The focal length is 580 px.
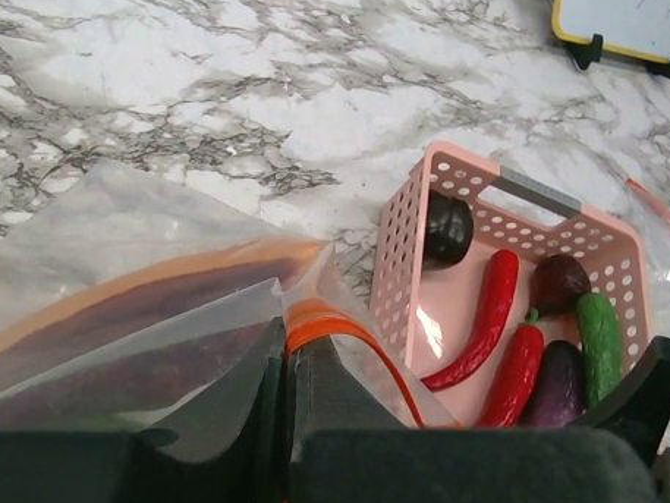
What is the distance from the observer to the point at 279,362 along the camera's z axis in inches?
4.26

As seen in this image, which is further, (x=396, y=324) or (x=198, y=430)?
(x=396, y=324)

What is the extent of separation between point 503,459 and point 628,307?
48.2cm

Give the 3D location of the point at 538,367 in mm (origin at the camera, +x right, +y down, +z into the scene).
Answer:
(157, 89, 444)

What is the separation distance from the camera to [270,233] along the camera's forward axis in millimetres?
426

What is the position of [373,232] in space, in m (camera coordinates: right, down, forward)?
(0.031, -0.015, 0.466)

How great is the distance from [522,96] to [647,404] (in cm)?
48.4

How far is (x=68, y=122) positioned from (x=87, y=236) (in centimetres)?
8.4

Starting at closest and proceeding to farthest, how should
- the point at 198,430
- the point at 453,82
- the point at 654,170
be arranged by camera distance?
the point at 198,430, the point at 453,82, the point at 654,170

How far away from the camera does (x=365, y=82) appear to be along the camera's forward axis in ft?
1.74

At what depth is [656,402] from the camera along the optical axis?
0.655 feet

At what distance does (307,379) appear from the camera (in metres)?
0.10

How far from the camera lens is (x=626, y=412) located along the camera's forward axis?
204mm

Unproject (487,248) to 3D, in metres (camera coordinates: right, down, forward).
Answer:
(0.132, -0.002, 0.500)

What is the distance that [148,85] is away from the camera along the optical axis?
0.43 metres

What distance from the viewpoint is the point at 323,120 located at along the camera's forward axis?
0.49 meters

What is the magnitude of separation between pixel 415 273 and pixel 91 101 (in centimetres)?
25.8

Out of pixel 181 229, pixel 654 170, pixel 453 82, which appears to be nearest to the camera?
pixel 181 229

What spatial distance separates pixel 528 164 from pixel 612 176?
0.401 feet

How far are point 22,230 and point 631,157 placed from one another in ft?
2.05

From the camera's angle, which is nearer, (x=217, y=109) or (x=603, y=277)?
(x=217, y=109)

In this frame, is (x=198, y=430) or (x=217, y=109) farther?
(x=217, y=109)

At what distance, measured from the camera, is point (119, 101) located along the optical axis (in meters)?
0.42
